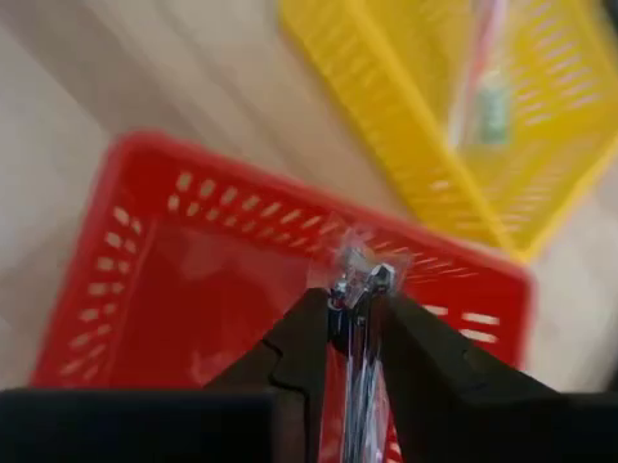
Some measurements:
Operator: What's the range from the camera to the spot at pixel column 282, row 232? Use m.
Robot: 0.150
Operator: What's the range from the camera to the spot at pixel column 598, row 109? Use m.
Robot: 0.196
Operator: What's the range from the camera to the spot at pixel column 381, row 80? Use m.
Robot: 0.147
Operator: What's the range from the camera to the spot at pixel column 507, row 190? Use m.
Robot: 0.196
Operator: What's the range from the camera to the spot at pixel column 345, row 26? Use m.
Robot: 0.143
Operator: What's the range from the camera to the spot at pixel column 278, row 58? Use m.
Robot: 0.183
